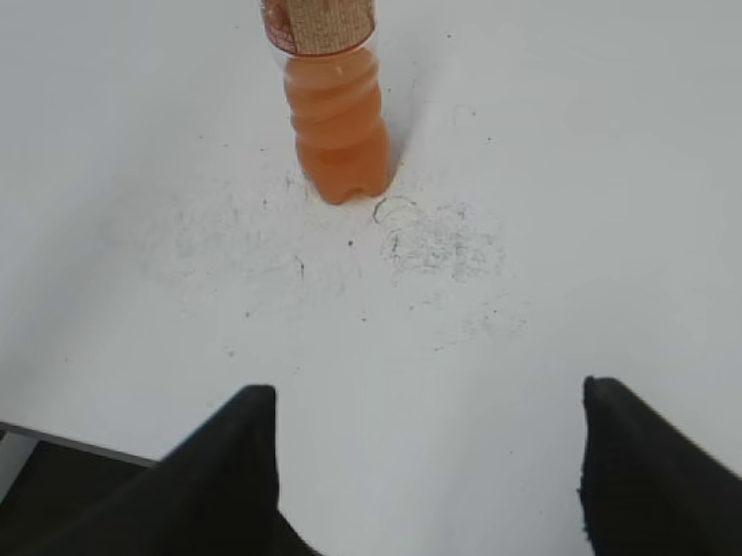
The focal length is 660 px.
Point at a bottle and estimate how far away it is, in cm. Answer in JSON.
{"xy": [320, 35], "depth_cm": 32.3}
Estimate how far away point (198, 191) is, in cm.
44.7
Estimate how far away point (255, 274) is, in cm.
40.7
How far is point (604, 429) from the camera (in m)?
0.105
